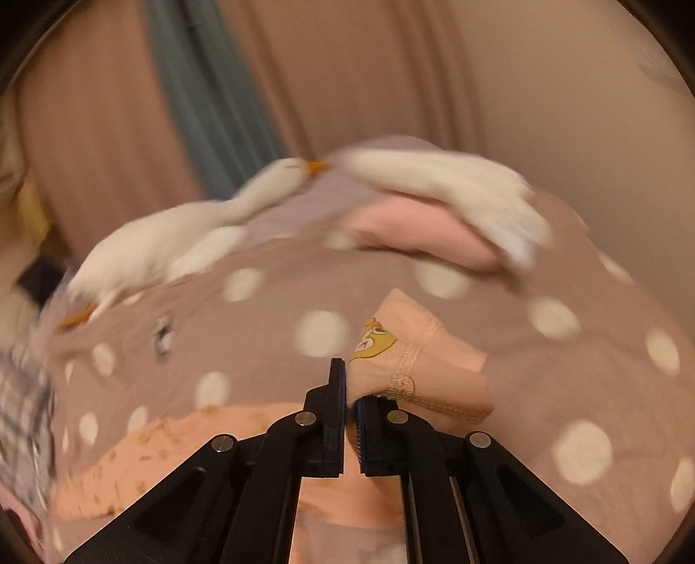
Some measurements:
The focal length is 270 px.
<question>How far is pixel column 569, row 278 from where the picture was taken?
A) 37.3 cm
B) 22.8 cm</question>
<answer>A</answer>
<question>From this vantage point, how far off is pixel column 220, row 333?
A) 92.7 cm
B) 46.3 cm
C) 23.1 cm</question>
<answer>B</answer>
<question>If I drew a straight line from pixel column 438, row 81 to pixel column 233, row 177, how long would it be?
A) 195.4 cm
B) 101.1 cm
C) 52.3 cm</question>
<answer>B</answer>
<question>I want to know how far pixel column 438, row 81 is from the camera.
A) 18.4 cm
B) 84.7 cm
C) 8.5 cm
D) 39.4 cm</question>
<answer>B</answer>
<question>Am I right that pixel column 547, row 140 is closer to the camera than pixel column 367, row 95, or not?
A) Yes
B) No</question>
<answer>A</answer>
